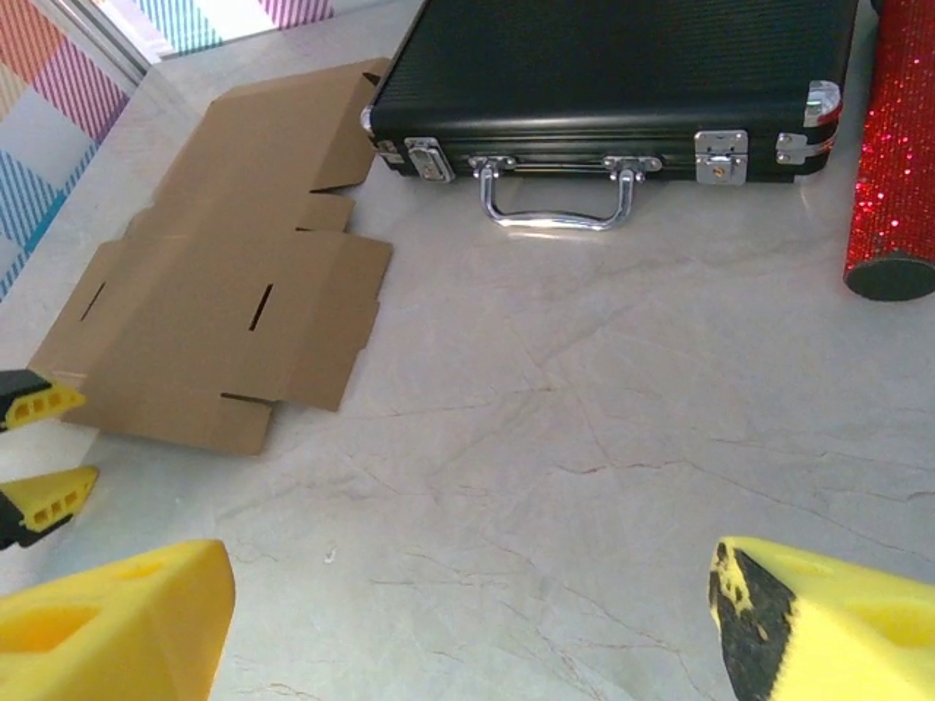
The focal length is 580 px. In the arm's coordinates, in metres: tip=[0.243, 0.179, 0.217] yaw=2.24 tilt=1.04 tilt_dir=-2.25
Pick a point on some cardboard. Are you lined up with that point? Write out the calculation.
Cardboard: pixel (231, 305)
Spot straight below the gripper: (628, 649)
Gap right in the image ~ -0.256 m
Gap up in the image ~ 0.238 m
Image right, in the arm's axes = (cos(yaw), sin(yaw)) = (cos(2.24), sin(2.24)) = (-0.620, 0.784)
Image up, in the arm's axes = (-sin(yaw), cos(yaw)) = (-0.784, -0.620)
Move = gap right * image right + gap up * image up = -0.256 * (-0.620, 0.784) + 0.238 * (-0.784, -0.620) = (-0.028, -0.348) m
Target = tip + move = (0.243, 0.179) + (-0.028, -0.348) = (0.215, -0.169) m
Distance to move = sqrt((-0.028)**2 + (-0.348)**2) = 0.349 m
Lined up (within 0.02 m)? 0.349 >= 0.02, so no
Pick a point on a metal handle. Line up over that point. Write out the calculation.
Metal handle: pixel (488, 167)
Spot straight below the gripper: (628, 649)
Gap right in the image ~ -0.046 m
Gap up in the image ~ 0.295 m
Image right, in the arm's axes = (cos(yaw), sin(yaw)) = (cos(2.24), sin(2.24)) = (-0.620, 0.784)
Image up, in the arm's axes = (-sin(yaw), cos(yaw)) = (-0.784, -0.620)
Move = gap right * image right + gap up * image up = -0.046 * (-0.620, 0.784) + 0.295 * (-0.784, -0.620) = (-0.203, -0.219) m
Target = tip + move = (0.243, 0.179) + (-0.203, -0.219) = (0.040, -0.040) m
Distance to move = sqrt((-0.203)**2 + (-0.219)**2) = 0.299 m
Lined up before moving (within 0.02 m)? 0.299 >= 0.02, so no
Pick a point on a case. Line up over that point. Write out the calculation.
Case: pixel (624, 91)
Spot straight below the gripper: (628, 649)
Gap right in the image ~ 0.049 m
Gap up in the image ~ 0.279 m
Image right, in the arm's axes = (cos(yaw), sin(yaw)) = (cos(2.24), sin(2.24)) = (-0.620, 0.784)
Image up, in the arm's axes = (-sin(yaw), cos(yaw)) = (-0.784, -0.620)
Move = gap right * image right + gap up * image up = 0.049 * (-0.620, 0.784) + 0.279 * (-0.784, -0.620) = (-0.249, -0.135) m
Target = tip + move = (0.243, 0.179) + (-0.249, -0.135) = (-0.006, 0.044) m
Distance to move = sqrt((-0.249)**2 + (-0.135)**2) = 0.283 m
Lined up before moving (within 0.02 m)? 0.283 >= 0.02, so no
